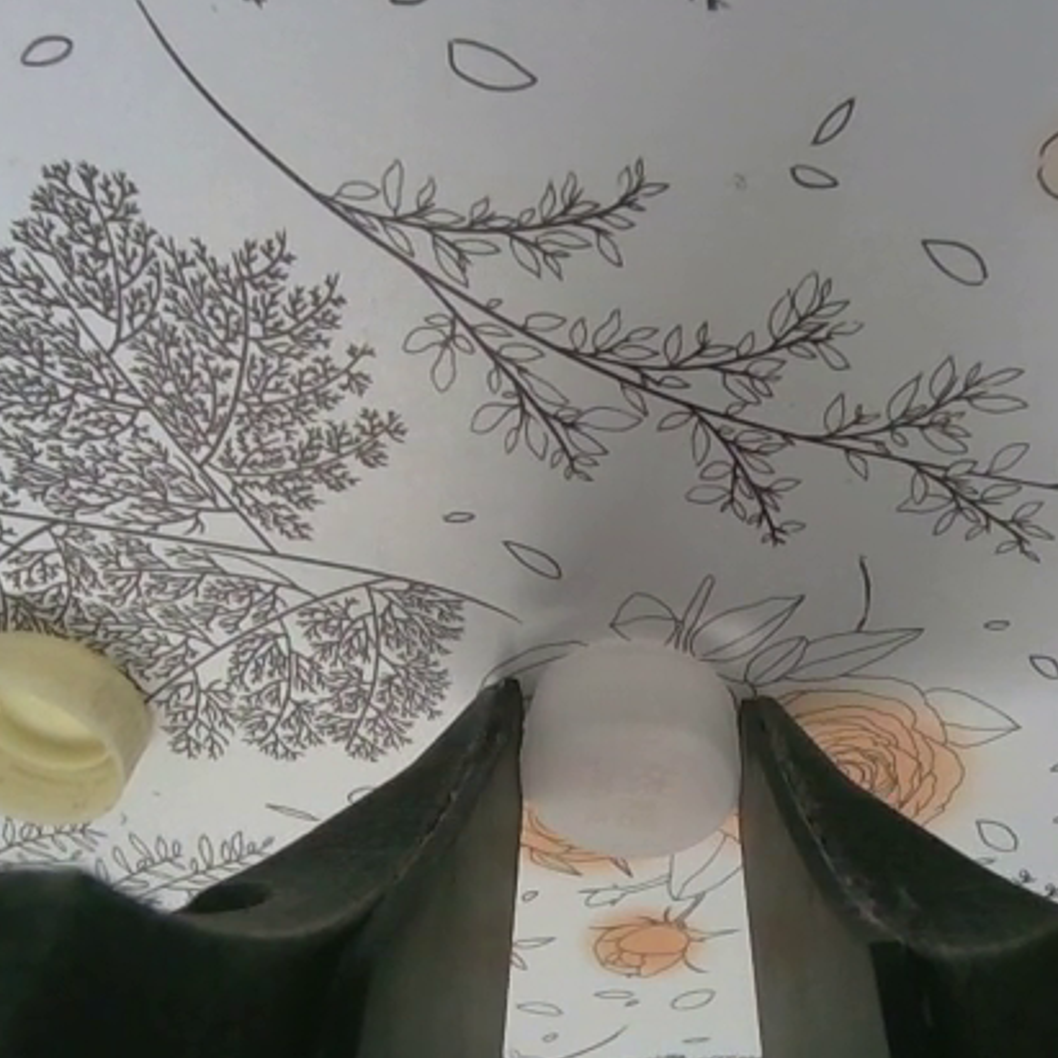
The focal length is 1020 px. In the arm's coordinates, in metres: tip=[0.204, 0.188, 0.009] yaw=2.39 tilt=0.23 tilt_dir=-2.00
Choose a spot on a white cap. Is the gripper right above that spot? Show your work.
White cap: pixel (631, 742)
Spot straight below the gripper: (634, 713)
Offset right in the image ≈ 0.001 m
Offset up in the image ≈ 0.005 m (measured in the arm's xy plane; from this camera angle, the point appears below the landing spot)
Image right, in the arm's axes = (cos(yaw), sin(yaw)) = (cos(2.39), sin(2.39)) = (-0.731, 0.683)
Image up, in the arm's axes = (-sin(yaw), cos(yaw)) = (-0.683, -0.731)
Move = offset right * image right + offset up * image up = 0.001 * (-0.731, 0.683) + 0.005 * (-0.683, -0.731) = (-0.004, -0.003) m
New position = tip + move = (0.204, 0.188) + (-0.004, -0.003) = (0.200, 0.185) m
Length of the move = sqrt((-0.004)^2 + (-0.003)^2) = 0.005 m
Lined up (within 0.02 m)? 0.005 < 0.02, so yes
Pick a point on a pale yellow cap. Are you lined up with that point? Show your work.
Pale yellow cap: pixel (32, 727)
Spot straight below the gripper: (634, 713)
Offset right in the image ≈ -0.094 m
Offset up in the image ≈ -0.008 m
Image right, in the arm's axes = (cos(yaw), sin(yaw)) = (cos(2.39), sin(2.39)) = (-0.731, 0.683)
Image up, in the arm's axes = (-sin(yaw), cos(yaw)) = (-0.683, -0.731)
Move = offset right * image right + offset up * image up = -0.094 * (-0.731, 0.683) + (-0.008) * (-0.683, -0.731) = (0.074, -0.058) m
New position = tip + move = (0.204, 0.188) + (0.074, -0.058) = (0.278, 0.130) m
Length of the move = sqrt(0.074^2 + (-0.058)^2) = 0.094 m
Lined up (within 0.02 m)? 0.094 >= 0.02, so no
